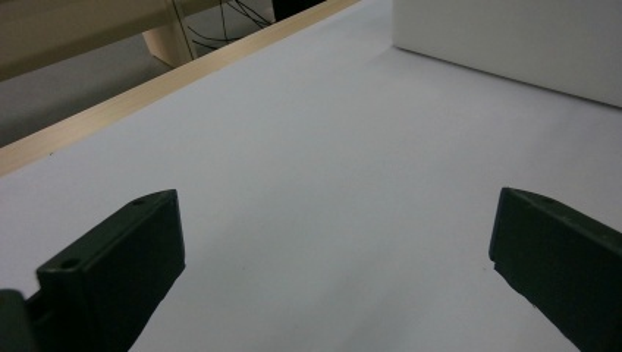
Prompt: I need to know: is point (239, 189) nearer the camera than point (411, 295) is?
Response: No

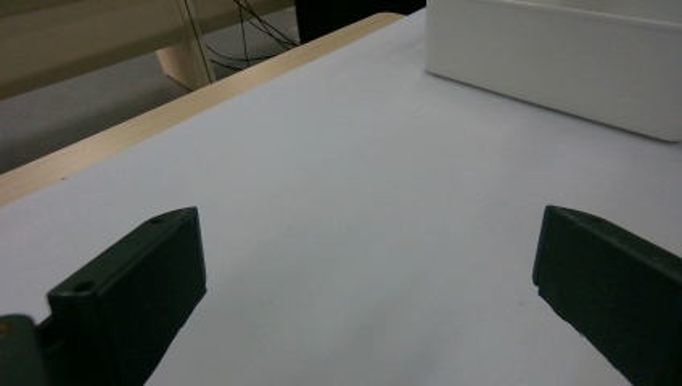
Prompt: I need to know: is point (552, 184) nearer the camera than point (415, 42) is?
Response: Yes

